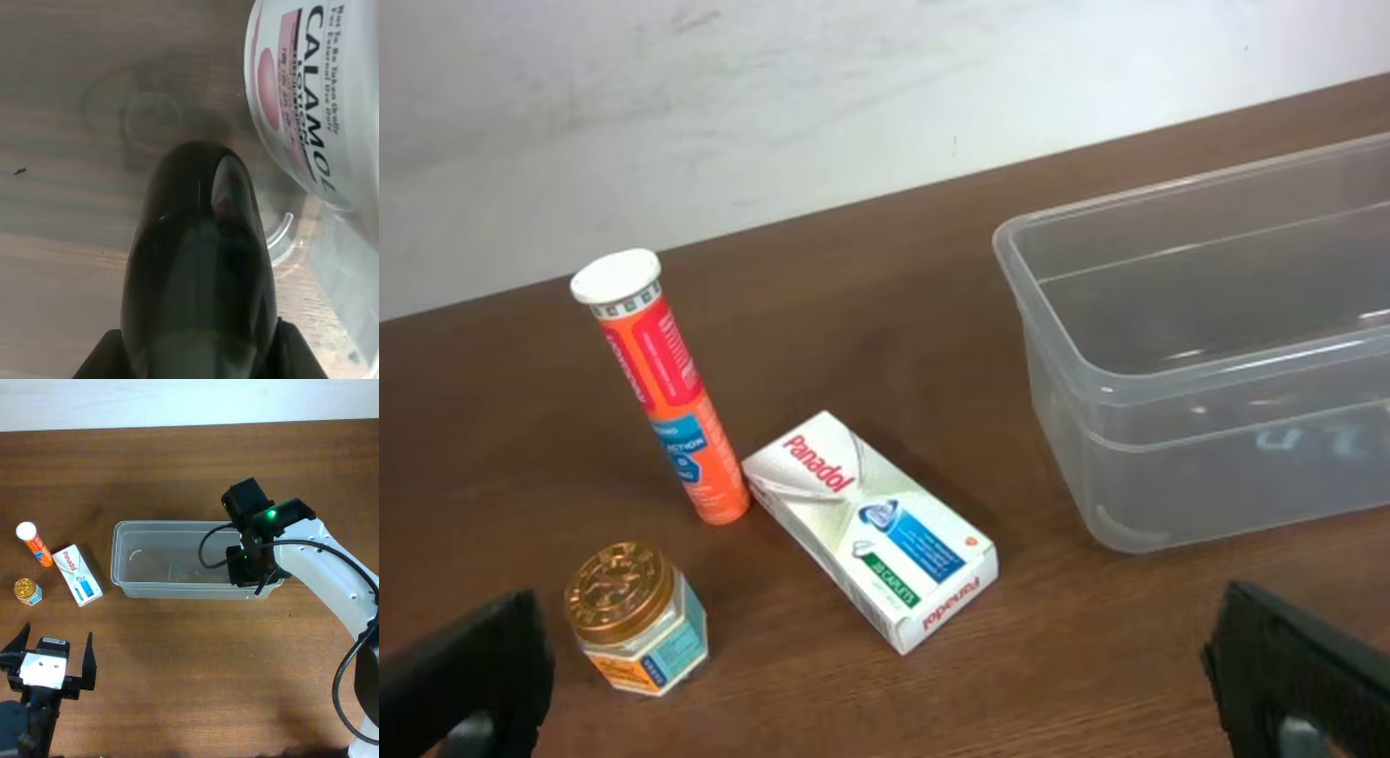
Q: Order pixel (69, 175) and the dark bottle @ (195, 264) by distance to the camera: which is closest?
A: The dark bottle @ (195, 264).
Q: does pixel (143, 149) sit closer to the lens than pixel (173, 261) does
Write 1 for yes and 0 for no.
A: 0
Q: What's the depth of pixel (243, 295) in this frame in centimeters?
A: 8.0 centimeters.
